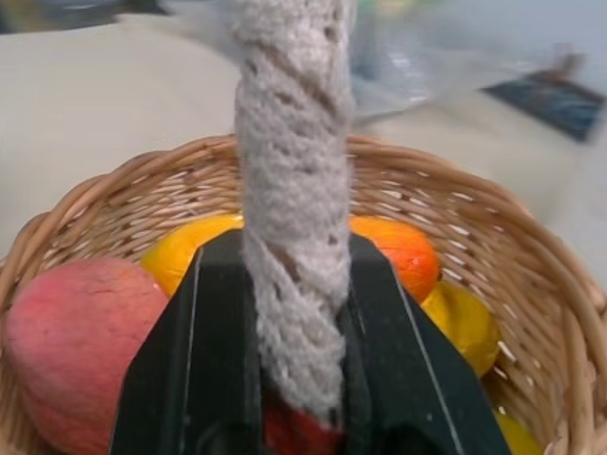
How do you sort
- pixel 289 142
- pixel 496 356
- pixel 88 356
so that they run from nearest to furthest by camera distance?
pixel 289 142
pixel 88 356
pixel 496 356

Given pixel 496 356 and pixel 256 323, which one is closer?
pixel 256 323

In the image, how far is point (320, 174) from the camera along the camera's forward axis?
63 mm

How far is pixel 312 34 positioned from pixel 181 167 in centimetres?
23.0

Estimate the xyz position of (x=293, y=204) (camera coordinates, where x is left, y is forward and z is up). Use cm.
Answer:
(0.1, 6.3, 0.3)

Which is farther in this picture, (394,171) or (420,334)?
(394,171)

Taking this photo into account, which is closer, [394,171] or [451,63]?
[394,171]

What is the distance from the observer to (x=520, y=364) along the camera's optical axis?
0.247 m

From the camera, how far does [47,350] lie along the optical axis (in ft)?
0.562

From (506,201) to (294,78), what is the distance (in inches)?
8.28

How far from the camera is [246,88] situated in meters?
0.063

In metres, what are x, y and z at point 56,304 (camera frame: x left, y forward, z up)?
(0.083, 0.181, -0.026)

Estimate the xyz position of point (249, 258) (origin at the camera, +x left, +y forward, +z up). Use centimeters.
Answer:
(0.6, 6.6, -0.4)

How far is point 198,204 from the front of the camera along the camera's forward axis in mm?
296

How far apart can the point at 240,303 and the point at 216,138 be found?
23.3 cm

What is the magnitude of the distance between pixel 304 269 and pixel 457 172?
8.56 inches

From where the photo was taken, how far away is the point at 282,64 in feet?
0.200

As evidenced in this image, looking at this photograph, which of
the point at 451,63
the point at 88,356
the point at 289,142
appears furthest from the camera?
the point at 451,63

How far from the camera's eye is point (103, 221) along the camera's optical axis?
24.6 centimetres

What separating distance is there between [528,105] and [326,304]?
0.675 metres

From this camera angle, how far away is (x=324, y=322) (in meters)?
0.064

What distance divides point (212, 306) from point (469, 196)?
22.2 centimetres

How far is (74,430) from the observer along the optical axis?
174 millimetres
